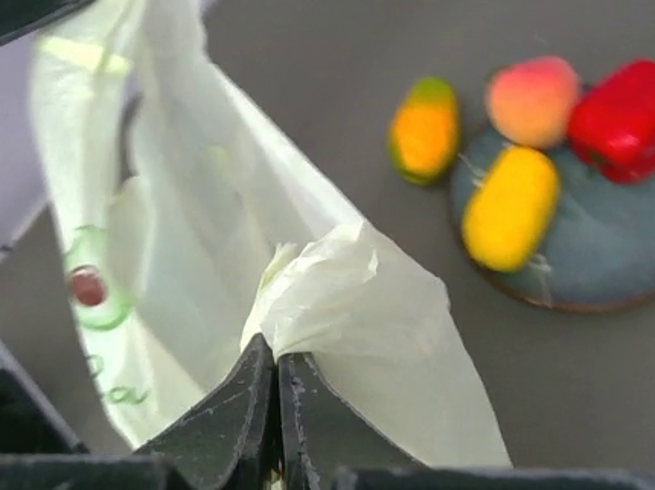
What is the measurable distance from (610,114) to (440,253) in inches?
6.98

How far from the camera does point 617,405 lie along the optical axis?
46.1cm

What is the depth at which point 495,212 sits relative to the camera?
485 millimetres

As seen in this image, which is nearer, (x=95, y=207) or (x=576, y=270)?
(x=95, y=207)

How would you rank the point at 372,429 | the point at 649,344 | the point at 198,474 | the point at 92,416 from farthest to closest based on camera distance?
the point at 92,416
the point at 649,344
the point at 372,429
the point at 198,474

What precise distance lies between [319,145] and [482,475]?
2.070 feet

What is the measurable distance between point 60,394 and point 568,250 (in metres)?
0.53

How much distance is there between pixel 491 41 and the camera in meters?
0.64

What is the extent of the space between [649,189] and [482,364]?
0.20 m

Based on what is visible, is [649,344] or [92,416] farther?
[92,416]

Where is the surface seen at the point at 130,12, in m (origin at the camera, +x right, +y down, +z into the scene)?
(-0.095, -0.112, 0.284)

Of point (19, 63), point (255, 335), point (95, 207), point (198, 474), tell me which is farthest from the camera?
point (19, 63)

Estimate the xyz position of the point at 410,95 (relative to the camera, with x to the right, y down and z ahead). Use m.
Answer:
(0.079, -0.144, 0.584)

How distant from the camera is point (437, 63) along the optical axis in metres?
0.65

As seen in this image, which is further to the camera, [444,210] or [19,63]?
[19,63]

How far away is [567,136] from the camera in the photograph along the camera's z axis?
51.4 cm

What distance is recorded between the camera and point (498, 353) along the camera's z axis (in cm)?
50.4

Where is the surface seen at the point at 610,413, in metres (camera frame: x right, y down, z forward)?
(0.214, 0.128, 0.460)

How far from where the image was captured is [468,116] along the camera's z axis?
607mm

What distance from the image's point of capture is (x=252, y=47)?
2.462 ft

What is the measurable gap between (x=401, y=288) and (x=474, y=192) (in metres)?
0.42

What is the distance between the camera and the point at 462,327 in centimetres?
52.2

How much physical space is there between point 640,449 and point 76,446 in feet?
1.69
